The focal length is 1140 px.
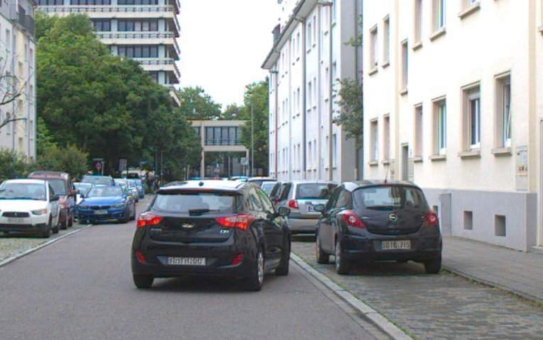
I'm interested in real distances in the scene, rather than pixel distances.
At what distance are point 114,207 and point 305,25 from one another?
25.8 metres

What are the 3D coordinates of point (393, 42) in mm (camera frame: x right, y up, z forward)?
(3888, 3878, 36791)

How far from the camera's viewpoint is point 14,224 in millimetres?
30320

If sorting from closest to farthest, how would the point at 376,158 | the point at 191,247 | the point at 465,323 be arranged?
the point at 465,323 < the point at 191,247 < the point at 376,158

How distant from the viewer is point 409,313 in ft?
42.3

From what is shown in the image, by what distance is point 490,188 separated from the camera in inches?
949

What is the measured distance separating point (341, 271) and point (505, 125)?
22.2ft

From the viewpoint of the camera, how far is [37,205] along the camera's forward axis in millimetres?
30486

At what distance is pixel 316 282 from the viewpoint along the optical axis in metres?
16.8

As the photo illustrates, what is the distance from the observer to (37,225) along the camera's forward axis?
3032 cm

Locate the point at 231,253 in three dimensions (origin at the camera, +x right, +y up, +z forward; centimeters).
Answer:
(-52, -102, 1478)

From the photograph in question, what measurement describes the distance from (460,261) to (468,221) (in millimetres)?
6665

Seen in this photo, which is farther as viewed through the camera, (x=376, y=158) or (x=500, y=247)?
(x=376, y=158)

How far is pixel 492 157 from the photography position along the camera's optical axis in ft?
79.0

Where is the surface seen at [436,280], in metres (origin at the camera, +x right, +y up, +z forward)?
(2.48, -1.58, 17.32)

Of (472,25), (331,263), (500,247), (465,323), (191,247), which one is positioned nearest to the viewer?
(465,323)

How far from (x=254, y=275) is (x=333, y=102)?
32.5 m

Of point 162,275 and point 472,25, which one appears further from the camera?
point 472,25

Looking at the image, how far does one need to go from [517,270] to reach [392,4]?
20.4 metres

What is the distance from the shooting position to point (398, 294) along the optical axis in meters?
15.1

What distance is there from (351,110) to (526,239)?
25.9 metres

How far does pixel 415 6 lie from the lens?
33304 mm

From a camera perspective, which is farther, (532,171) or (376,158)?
(376,158)
